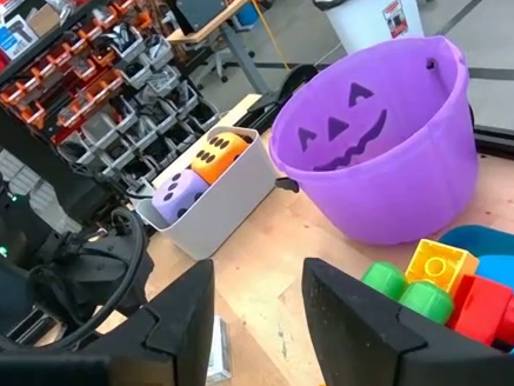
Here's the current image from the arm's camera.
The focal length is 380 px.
Q: How much more must the gripper move forward for its fingers to be level with the orange die at pixel <219, 153>?
A: I'd say 0.444 meters.
Q: Give the along-axis distance from the fingertip plane to the purple die at pixel <175, 197>.
A: It's 0.413 meters.
Q: Which way is the orange die at pixel <219, 153>, left or right of the gripper jaws?
A: From what I can see, left.
Q: Tell me if the purple die at pixel <175, 197> is further right than the fingers. (Y/N)
A: N
